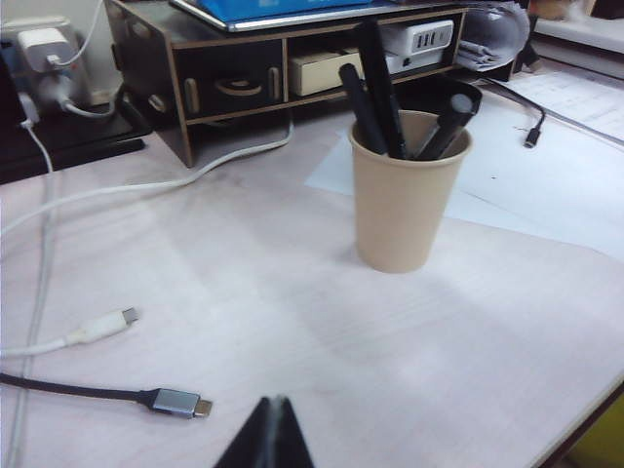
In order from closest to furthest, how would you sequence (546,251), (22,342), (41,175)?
(22,342), (546,251), (41,175)

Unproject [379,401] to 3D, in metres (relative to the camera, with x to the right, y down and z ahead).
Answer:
(0.031, 0.086, 0.230)

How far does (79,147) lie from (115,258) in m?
0.18

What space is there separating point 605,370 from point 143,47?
0.43 m

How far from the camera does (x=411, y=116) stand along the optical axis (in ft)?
0.97

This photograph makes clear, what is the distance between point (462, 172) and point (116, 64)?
0.40m

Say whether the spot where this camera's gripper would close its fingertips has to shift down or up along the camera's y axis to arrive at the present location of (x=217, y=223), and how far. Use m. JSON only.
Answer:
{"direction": "up", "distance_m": 0.047}

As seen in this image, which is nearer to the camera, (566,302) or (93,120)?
(566,302)

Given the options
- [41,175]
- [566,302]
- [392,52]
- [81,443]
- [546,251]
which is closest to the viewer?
[81,443]

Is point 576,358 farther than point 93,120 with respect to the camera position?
No

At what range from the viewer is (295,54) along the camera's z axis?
45.2 cm

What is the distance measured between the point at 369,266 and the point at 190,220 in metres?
0.15

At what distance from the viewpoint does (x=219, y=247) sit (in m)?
0.33

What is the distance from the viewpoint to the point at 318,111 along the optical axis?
1.754ft

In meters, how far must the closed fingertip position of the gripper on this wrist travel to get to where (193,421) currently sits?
0.14

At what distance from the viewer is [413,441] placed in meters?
0.21

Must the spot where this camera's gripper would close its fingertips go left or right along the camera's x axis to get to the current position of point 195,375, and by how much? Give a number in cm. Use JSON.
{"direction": "left", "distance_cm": 5.8}

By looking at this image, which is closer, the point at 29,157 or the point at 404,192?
the point at 404,192

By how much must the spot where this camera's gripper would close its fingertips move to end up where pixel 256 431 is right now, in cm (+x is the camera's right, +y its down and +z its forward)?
(-0.3, 0.0, -0.9)

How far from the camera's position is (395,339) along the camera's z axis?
26.2cm

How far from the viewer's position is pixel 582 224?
1.180 ft

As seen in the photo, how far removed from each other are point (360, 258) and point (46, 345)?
200 mm

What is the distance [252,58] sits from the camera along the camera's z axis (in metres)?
0.40

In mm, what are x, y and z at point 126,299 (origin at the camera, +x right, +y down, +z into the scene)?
(-123, 41, 283)

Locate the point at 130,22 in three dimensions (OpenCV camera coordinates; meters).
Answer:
(-0.177, -0.198, 0.415)

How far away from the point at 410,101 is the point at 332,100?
0.10 metres

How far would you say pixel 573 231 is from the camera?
13.86 inches
